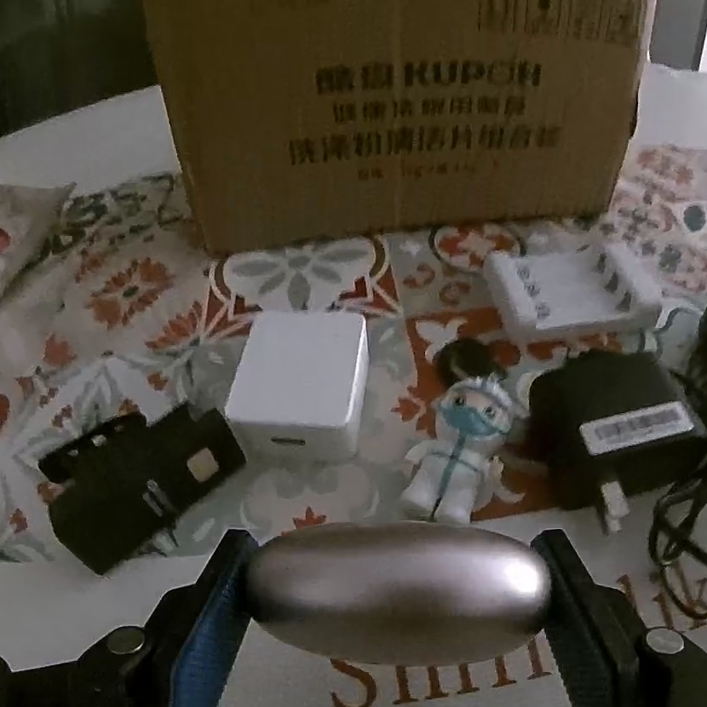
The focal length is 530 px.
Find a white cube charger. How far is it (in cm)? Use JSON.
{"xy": [298, 382], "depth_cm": 17.5}
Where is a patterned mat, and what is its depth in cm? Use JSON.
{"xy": [315, 271], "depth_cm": 24.6}
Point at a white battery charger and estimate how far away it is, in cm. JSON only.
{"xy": [571, 292], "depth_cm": 22.1}
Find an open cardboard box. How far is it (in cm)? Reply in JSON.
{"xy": [400, 100], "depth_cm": 19.8}
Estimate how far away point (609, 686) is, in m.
0.065
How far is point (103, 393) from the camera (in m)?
0.204
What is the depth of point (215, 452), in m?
0.165
